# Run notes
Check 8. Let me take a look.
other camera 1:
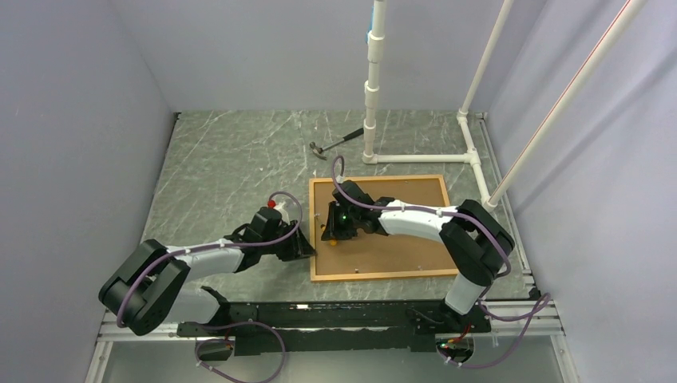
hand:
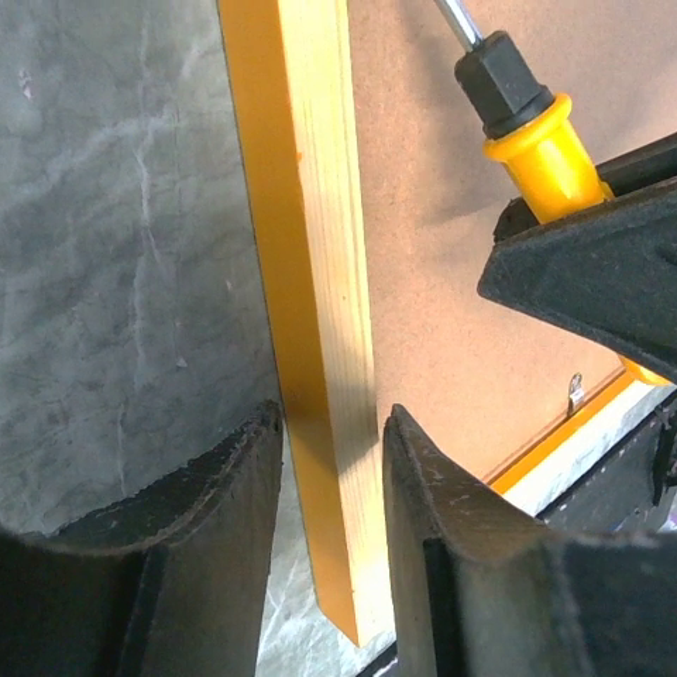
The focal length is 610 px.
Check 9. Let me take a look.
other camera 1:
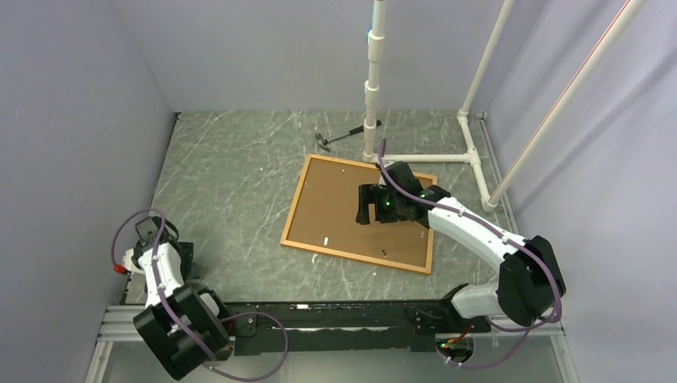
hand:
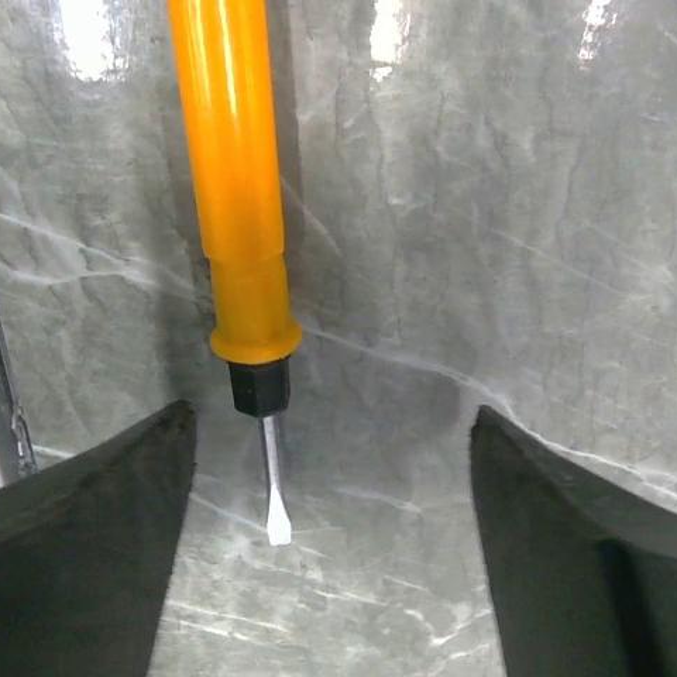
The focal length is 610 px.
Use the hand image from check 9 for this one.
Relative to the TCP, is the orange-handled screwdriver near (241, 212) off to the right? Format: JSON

{"result": false}

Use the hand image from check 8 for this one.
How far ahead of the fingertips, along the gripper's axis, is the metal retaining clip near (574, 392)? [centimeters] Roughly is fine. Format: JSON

{"result_cm": 7}

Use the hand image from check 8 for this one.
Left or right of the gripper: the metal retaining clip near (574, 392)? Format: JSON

{"result": "right"}

